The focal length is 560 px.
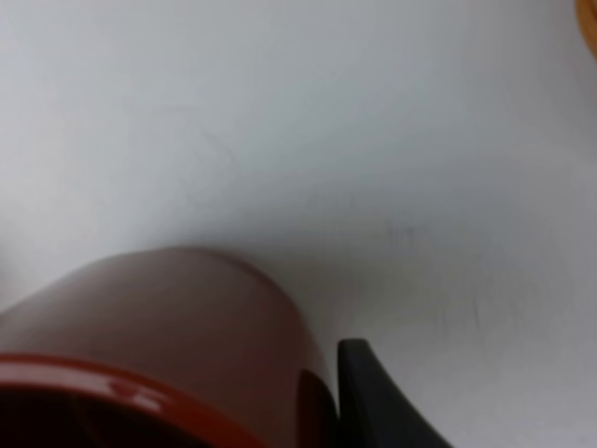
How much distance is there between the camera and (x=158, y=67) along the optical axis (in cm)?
15.5

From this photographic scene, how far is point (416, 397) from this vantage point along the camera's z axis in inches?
6.43

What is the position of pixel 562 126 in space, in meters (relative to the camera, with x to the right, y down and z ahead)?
(0.071, -0.027, 0.153)

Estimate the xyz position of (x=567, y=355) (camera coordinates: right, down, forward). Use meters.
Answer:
(0.075, 0.035, 0.159)

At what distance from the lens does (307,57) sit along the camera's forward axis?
0.153 m

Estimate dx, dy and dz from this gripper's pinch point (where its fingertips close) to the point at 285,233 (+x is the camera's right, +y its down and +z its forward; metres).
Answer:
(-0.008, -0.029, 0.038)

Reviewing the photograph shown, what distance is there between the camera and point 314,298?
0.522 ft

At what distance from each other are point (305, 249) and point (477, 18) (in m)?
0.077

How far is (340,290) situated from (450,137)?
0.170 ft

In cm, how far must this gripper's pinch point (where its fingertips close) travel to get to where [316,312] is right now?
4.0

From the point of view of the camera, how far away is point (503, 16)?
15.0cm

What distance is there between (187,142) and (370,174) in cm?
5.1

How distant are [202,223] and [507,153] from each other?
8.6 centimetres

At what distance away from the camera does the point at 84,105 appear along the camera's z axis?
0.156m

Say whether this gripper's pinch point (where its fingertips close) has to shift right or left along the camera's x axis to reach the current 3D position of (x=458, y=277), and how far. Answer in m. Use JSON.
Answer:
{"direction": "right", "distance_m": 0.040}

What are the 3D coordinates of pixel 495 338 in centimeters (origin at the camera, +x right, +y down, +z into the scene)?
(5.5, 3.1, 15.9)

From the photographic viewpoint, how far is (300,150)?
0.511 ft

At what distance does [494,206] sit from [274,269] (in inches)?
2.49

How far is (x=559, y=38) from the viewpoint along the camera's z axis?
150 millimetres

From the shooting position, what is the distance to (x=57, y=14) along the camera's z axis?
15.4cm

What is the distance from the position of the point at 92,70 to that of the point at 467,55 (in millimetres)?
102
